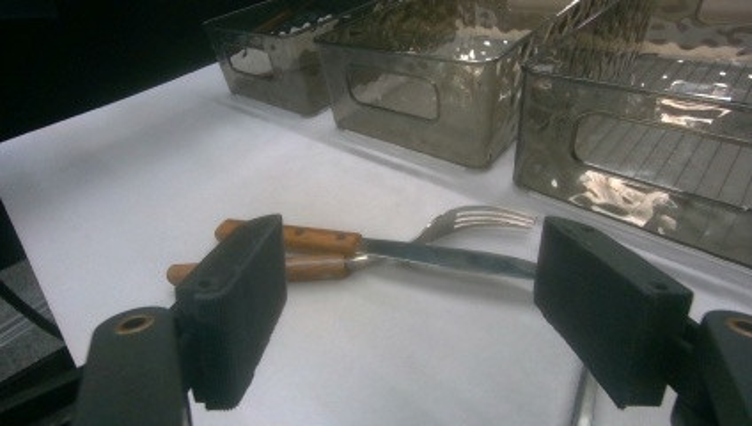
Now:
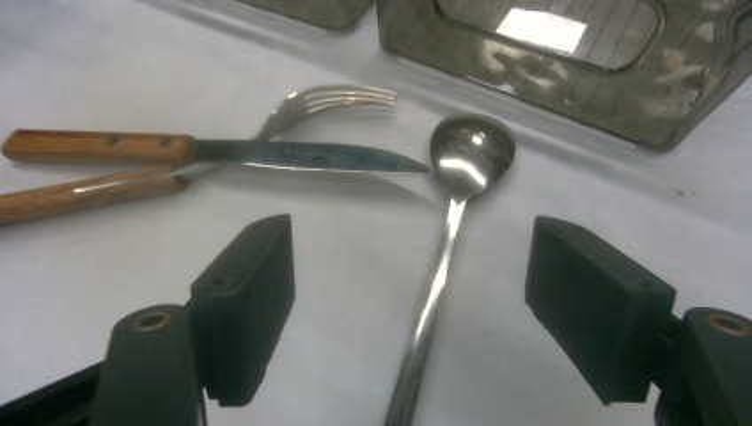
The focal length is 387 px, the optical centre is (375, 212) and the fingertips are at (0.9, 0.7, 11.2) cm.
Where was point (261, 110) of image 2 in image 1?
[411, 223]
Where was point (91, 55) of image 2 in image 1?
[280, 174]
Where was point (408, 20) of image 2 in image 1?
[542, 162]
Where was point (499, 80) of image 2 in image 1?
[624, 213]
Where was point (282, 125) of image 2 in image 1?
[434, 234]
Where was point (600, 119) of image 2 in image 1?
[740, 255]
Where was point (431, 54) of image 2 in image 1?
[560, 189]
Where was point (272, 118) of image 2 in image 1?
[429, 226]
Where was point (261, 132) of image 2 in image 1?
[418, 237]
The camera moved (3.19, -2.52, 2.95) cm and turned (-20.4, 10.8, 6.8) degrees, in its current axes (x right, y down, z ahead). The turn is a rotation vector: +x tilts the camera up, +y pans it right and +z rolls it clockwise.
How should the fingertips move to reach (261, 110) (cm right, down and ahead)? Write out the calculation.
Match in image 1: (411, 223)
Lens distortion: small
Without the rotation = (411, 223) rotated by (20.4, -10.8, -6.8) degrees = (330, 80)
Shift in x = 330 - 261 = 69 px
Pixels from centre = 330 - 375 = -45 px
Depth = (focal length * move right - pixels from centre * move ahead) / shift = (387 * 3.19 - (-45) * 2.95) / 69 = (1234.53 - (-132.75)) / 69 = 1367.28 / 69 = 19.8 cm
Right of the camera = (x - centre x) * depth / focal length = (261 - 375) * 19.8 / 387 = -5.8 cm
Down from the camera = (y - centre y) * depth / focal length = (110 - 212) * 19.8 / 387 = -5.2 cm
Offset = (right, down, depth) - fingertips = (-5.8, -5.2, 19.8) - (0.9, 0.7, 11.2) = (-6.7, -5.9, 8.6) cm
Between the fingers? no
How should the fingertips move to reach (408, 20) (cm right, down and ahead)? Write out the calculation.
Match in image 1: (542, 162)
Lens distortion: small
Without the rotation = (542, 162) rotated by (20.4, -10.8, -6.8) degrees = (460, -1)
Shift in x = 460 - 408 = 52 px
Pixels from centre = 460 - 375 = 85 px
Depth = (focal length * move right - pixels from centre * move ahead) / shift = (387 * 3.19 - 85 * 2.95) / 52 = (1234.53 - 250.75) / 52 = 983.78 / 52 = 18.9 cm
Right of the camera = (x - centre x) * depth / focal length = (408 - 375) * 18.9 / 387 = 1.6 cm
Down from the camera = (y - centre y) * depth / focal length = (20 - 212) * 18.9 / 387 = -9.4 cm
Offset = (right, down, depth) - fingertips = (1.6, -9.4, 18.9) - (0.9, 0.7, 11.2) = (0.7, -10.1, 7.7) cm
Between the fingers? no
